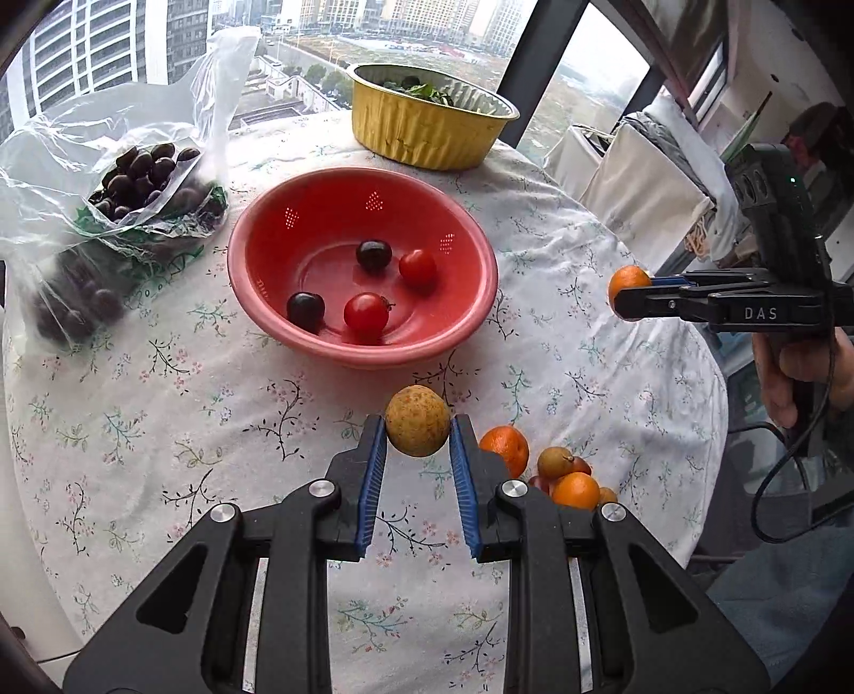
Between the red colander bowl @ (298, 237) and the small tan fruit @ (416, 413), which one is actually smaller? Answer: the small tan fruit
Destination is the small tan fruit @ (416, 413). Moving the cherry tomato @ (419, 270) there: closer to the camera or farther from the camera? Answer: closer
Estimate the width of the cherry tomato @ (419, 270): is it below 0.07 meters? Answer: yep
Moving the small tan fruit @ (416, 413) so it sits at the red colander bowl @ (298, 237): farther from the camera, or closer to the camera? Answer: farther
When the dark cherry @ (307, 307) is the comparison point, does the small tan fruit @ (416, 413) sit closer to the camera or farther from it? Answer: closer
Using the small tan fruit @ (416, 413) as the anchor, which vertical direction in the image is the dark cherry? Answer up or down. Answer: up
